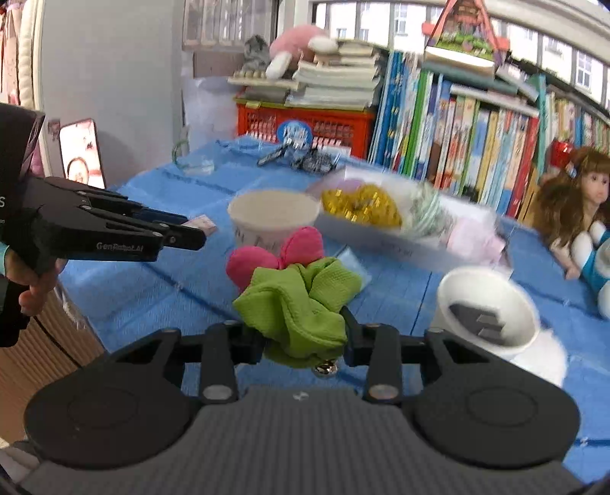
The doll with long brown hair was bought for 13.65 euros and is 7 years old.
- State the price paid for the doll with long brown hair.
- 13.65 euros
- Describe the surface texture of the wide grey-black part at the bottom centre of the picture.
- Fine parallel ridges
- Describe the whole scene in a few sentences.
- A black gripper holds a soft green cloth item with pink rounded parts above a table covered in blue. On the table are white tubs and a shallow white box holding a shiny gold item and other soft things, with a doll at the right. Behind them are a row of books, a red crate stacked with books or papers and a pink plush toy, while another black gripper device reaches in from the left.
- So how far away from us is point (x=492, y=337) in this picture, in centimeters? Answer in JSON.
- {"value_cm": 14.2}
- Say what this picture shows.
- A black gripper holds a green and pink soft item over a blue-covered table with tubs, a box of assorted items, books and toys.
